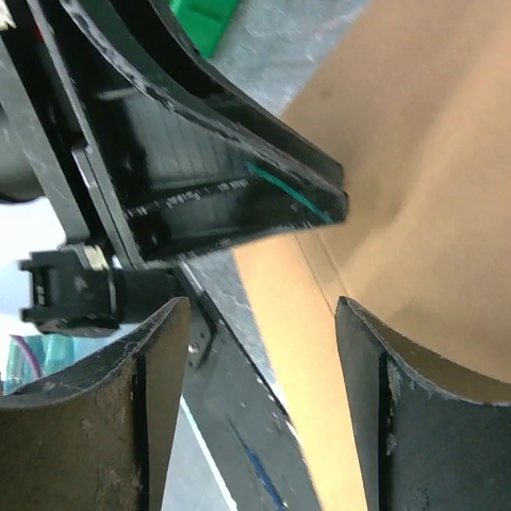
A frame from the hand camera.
Prompt: Question for the scene: gripper goes 2.3 centimeters ahead in its facing direction — is the box at pixel (482,160) still beyond it?
Response: yes

Prompt: Left or right: where is the box at pixel (482,160) relative to the jaws? Reply in plain English.
Response: To bring the tool in line with the box at pixel (482,160), nudge it right.

